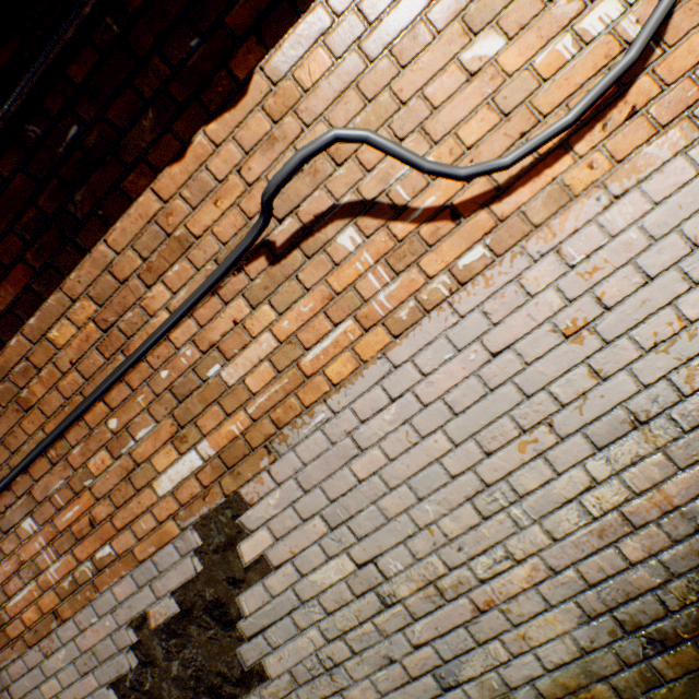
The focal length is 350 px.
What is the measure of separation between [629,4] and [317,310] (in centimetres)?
143

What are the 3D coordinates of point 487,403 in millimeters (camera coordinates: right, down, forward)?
(511, 200, 1292)

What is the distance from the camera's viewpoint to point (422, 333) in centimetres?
134

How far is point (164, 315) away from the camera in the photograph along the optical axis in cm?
154

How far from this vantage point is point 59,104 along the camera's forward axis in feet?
4.29

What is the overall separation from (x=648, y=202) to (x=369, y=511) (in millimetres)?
1477

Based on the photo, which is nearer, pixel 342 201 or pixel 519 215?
pixel 519 215

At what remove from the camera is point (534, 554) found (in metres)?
1.27

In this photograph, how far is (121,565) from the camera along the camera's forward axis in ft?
5.65

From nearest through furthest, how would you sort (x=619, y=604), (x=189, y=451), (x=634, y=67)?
(x=634, y=67)
(x=619, y=604)
(x=189, y=451)

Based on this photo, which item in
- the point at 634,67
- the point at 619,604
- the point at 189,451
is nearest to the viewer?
the point at 634,67

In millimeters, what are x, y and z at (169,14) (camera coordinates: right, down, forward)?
(-633, -1179, 1230)

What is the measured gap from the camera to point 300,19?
125cm

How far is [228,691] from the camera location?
1.60 metres

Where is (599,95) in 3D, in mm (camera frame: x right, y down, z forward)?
(768, -781, 1075)

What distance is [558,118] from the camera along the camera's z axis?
46.8 inches

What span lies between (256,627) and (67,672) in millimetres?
1211

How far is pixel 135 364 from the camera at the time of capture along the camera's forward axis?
1.58 m

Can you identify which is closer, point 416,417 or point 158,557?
point 416,417

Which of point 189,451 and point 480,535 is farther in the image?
point 189,451

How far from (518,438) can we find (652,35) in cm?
132

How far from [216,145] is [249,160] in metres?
0.14

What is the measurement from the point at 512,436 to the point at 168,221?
5.27ft
